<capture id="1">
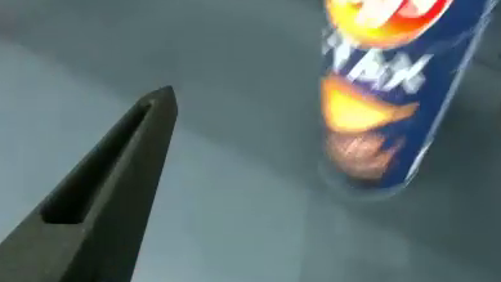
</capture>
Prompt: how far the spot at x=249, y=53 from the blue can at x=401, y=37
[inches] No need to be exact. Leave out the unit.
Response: 9

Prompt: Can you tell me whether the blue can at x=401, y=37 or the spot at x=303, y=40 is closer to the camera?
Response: blue can at x=401, y=37

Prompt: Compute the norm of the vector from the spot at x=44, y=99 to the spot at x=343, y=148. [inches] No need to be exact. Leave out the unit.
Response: 10

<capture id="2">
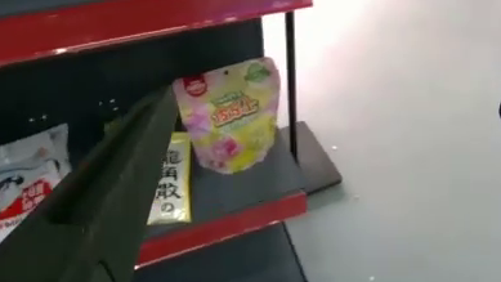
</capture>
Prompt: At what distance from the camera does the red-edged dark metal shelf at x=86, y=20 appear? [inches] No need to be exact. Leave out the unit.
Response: 16

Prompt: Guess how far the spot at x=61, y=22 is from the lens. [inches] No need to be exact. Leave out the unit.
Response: 16

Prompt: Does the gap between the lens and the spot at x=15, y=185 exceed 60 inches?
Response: No

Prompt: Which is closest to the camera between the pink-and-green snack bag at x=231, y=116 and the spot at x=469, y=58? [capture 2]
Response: pink-and-green snack bag at x=231, y=116

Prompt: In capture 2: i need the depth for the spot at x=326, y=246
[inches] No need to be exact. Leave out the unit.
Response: 51

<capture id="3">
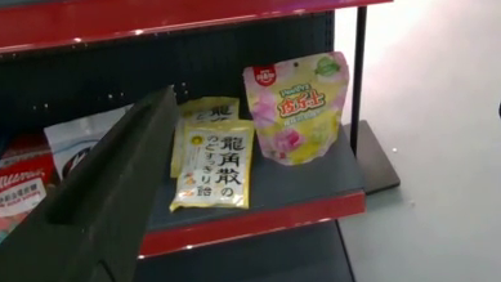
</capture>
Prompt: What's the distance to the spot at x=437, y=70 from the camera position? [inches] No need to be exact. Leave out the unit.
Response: 68

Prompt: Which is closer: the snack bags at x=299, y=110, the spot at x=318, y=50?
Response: snack bags at x=299, y=110

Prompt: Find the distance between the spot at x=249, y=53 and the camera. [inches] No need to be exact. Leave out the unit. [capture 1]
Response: 14

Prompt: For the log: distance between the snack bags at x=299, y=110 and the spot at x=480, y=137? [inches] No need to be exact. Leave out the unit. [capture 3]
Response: 44

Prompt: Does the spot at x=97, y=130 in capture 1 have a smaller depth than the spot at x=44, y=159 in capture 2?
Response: Yes

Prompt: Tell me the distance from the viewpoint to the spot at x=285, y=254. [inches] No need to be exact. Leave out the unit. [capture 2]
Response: 45

